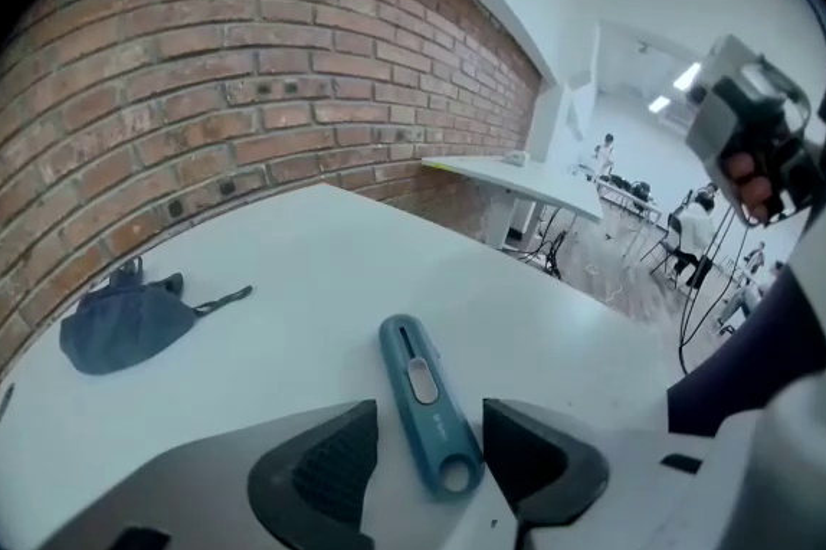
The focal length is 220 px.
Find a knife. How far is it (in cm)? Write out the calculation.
Position in the image: (425, 400)
Endpoints: (400, 418), (452, 395)
Size in the image = √((452 - 400)² + (418 - 395)²) = 57 px
Real size ≈ 2.6 cm
Depth = focal length × real size / size in the image = 220 × 2.6 / 57 = 10.0 cm
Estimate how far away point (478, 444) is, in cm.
9.4
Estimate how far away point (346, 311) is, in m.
0.150
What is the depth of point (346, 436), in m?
0.066
